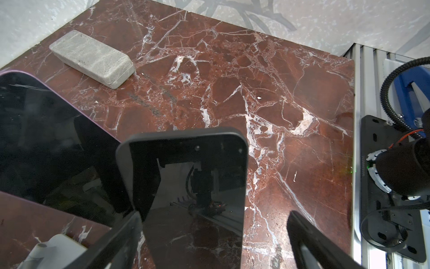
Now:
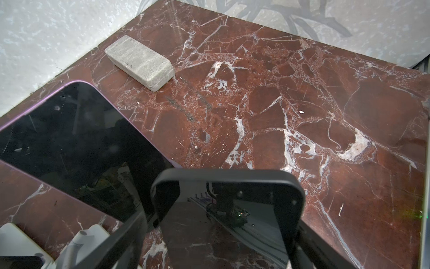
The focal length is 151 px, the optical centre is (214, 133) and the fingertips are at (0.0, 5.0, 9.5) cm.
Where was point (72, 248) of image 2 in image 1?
[30, 263]
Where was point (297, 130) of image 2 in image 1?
[257, 114]
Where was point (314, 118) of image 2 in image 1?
[270, 102]
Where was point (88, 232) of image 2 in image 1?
[48, 243]
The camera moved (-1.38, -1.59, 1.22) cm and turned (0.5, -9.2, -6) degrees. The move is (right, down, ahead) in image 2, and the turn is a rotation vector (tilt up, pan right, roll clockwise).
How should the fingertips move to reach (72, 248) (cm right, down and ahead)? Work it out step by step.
In image 1: (30, 263)
Lens distortion: small
Without the rotation = (30, 263) rotated by (-0.5, 9.2, 6) degrees = (70, 228)
Parallax in y = 228 - 248 = -20 px
Pixels from centre = 228 - 133 = 95 px
Depth = (focal length * move down - pixels from centre * move ahead) / parallax = (151 * (-1.59) - 95 * 1.22) / (-20) = (-240.09 - 115.9) / (-20) = -355.99 / (-20) = 17.8 cm
Right of the camera: about -16.7 cm
Down from the camera: about 12.7 cm
From the fingertips = (right, down, depth) - fingertips = (-16.7, 12.7, 17.8) - (0.0, 5.0, 9.5) = (-16.7, 7.7, 8.3) cm
If I closed now, would that point be between the fingertips? no
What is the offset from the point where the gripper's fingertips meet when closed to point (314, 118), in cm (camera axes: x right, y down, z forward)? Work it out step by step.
In image 1: (270, 102)
Lens distortion: small, but non-square pixels can throw off triangulation
Depth by eye: about 26.6 cm
Right of the camera: about 17.8 cm
Down from the camera: about -2.5 cm
From the fingertips = (right, down, depth) - fingertips = (17.8, -2.5, 26.6) - (0.0, 5.0, 9.5) = (17.8, -7.5, 17.1) cm
If I closed now, would that point be between the fingertips? no
